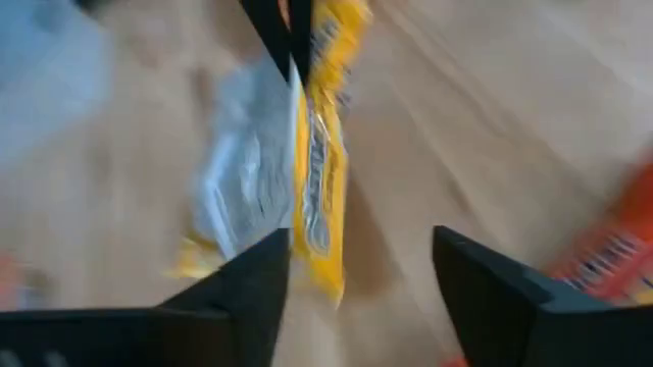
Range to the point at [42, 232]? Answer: 25.4 centimetres, roughly.
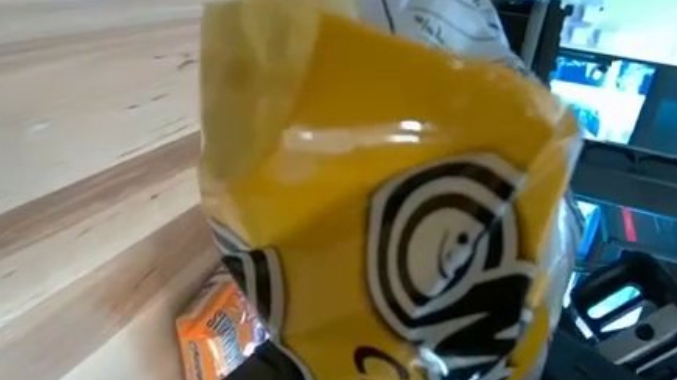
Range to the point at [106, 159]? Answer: 22.5 centimetres, roughly.
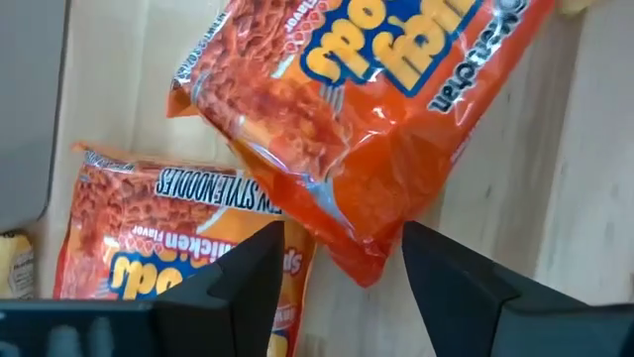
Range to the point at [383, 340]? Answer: 15.7 centimetres, roughly.
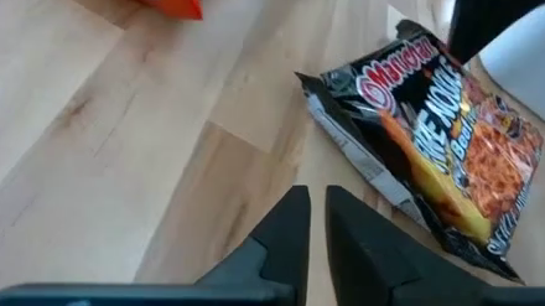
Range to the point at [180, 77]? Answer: 16.2 centimetres, roughly.
